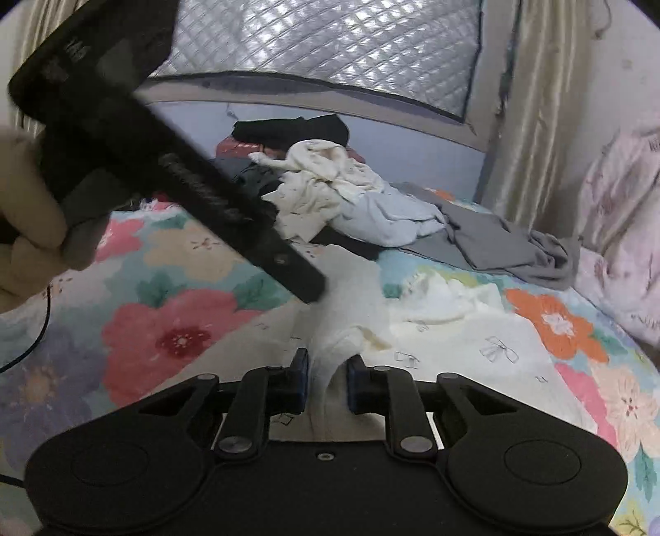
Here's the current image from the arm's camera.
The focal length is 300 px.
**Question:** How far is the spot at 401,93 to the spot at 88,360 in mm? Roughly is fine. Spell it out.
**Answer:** One thousand one hundred sixty-five millimetres.

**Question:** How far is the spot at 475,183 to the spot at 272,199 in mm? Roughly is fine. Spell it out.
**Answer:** One thousand thirty-nine millimetres.

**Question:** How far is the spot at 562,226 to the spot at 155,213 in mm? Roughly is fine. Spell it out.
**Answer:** One thousand three hundred twenty-two millimetres.

